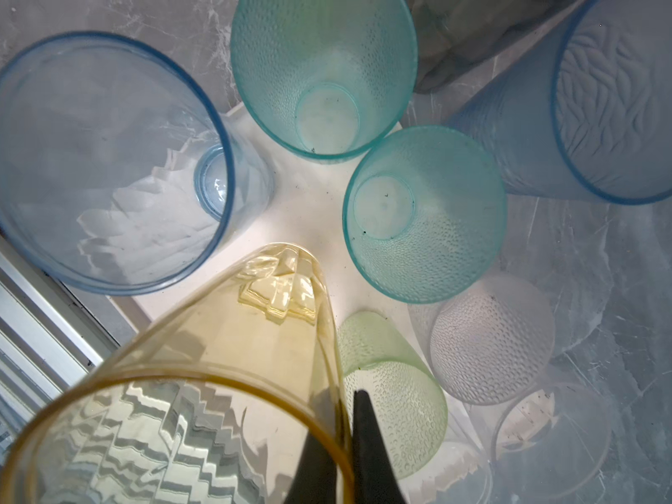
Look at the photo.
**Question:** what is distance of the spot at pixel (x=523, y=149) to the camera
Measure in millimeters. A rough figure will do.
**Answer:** 126 mm

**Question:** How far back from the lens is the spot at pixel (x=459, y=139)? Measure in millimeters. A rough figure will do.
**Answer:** 127 mm

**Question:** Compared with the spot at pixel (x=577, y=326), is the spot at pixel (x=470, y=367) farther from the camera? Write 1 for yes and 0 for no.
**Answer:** 0

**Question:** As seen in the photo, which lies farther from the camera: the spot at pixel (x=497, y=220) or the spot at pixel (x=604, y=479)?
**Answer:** the spot at pixel (x=604, y=479)

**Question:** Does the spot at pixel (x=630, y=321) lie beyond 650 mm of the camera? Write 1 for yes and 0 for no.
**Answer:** 0

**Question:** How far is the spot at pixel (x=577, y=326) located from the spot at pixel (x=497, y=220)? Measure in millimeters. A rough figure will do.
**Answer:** 231 mm

